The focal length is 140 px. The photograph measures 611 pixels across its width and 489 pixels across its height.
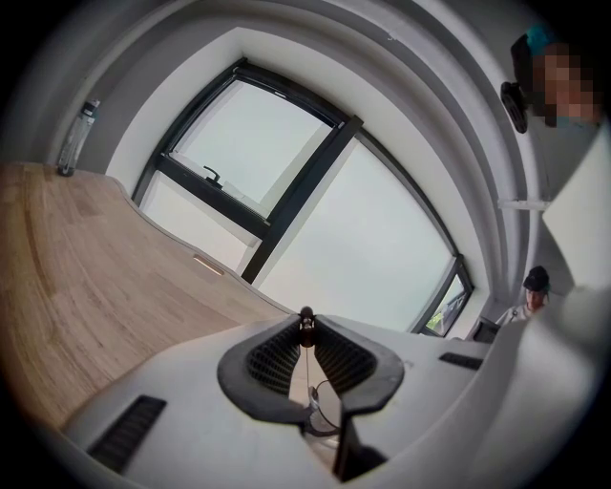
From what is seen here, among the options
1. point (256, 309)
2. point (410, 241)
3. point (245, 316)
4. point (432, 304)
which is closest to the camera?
point (245, 316)

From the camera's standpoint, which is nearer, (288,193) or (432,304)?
(288,193)

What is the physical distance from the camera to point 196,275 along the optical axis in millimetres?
335

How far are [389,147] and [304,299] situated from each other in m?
1.20

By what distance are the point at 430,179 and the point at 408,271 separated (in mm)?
753

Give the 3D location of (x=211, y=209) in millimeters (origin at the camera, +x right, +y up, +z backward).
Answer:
(-544, 203, -742)

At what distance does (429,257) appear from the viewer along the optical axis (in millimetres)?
1096

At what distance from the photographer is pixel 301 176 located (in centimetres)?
72.7

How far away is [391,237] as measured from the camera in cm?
98.8

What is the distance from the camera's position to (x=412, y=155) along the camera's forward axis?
0.71 metres

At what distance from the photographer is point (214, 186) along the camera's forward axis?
71.3cm

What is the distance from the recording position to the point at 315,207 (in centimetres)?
86.4

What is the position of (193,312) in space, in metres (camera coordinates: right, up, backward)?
(-0.226, -0.139, -0.233)

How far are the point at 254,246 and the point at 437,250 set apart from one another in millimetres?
1603

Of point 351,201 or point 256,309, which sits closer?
point 256,309

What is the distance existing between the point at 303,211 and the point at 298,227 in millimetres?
102

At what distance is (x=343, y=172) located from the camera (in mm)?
856
